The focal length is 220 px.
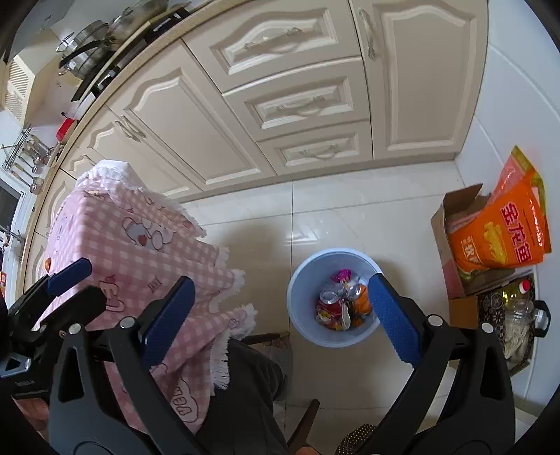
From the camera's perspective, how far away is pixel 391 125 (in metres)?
0.615

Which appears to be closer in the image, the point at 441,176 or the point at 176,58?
the point at 176,58

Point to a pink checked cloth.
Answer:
(140, 245)

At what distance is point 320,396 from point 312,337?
15.57 inches

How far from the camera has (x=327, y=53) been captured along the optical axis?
416mm

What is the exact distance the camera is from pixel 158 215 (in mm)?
429

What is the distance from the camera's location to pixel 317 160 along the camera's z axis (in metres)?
0.820

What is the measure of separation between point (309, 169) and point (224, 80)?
50.2 centimetres

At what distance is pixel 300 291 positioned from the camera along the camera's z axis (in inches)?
22.19

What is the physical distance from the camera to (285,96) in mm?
555

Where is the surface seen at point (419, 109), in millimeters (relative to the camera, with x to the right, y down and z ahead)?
(438, -339, 526)

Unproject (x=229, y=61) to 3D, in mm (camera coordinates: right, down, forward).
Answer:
(-135, -400, 446)

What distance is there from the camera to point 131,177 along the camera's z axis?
41.3cm

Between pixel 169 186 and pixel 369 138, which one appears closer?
pixel 369 138

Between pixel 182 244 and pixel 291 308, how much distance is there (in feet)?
0.991

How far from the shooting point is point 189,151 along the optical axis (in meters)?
0.781

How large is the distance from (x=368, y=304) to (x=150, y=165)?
1.047 meters

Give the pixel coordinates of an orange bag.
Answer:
[497, 235]

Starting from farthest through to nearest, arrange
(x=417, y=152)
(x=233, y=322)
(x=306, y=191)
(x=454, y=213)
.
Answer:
(x=306, y=191), (x=417, y=152), (x=454, y=213), (x=233, y=322)
